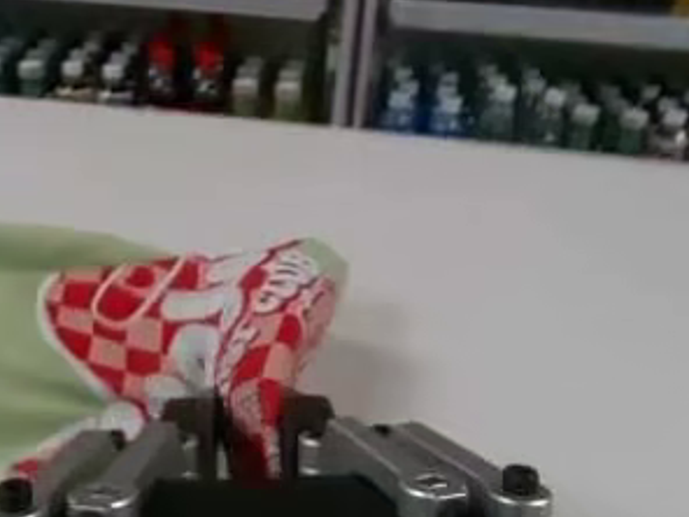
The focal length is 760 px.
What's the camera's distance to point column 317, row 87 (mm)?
1295 mm

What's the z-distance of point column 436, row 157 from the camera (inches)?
15.4 in

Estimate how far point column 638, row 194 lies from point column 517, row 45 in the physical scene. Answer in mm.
1161 mm

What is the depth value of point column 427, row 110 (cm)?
131.0 cm

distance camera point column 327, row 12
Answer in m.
1.173 m

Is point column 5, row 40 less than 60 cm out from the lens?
No

